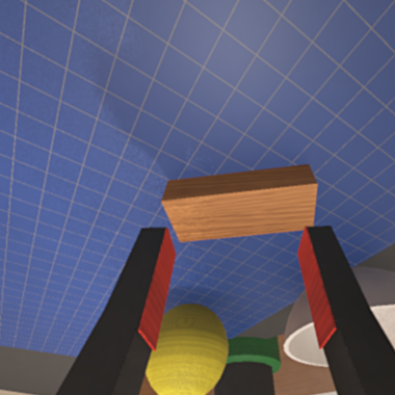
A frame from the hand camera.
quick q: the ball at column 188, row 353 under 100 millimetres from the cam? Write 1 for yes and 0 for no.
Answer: 0
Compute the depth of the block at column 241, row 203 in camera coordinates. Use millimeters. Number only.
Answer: 115
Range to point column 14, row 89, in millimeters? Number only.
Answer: 109
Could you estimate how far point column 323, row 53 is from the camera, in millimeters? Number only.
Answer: 80
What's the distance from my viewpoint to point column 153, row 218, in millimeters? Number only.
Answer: 154
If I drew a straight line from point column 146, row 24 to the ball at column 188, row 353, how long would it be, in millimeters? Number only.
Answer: 194
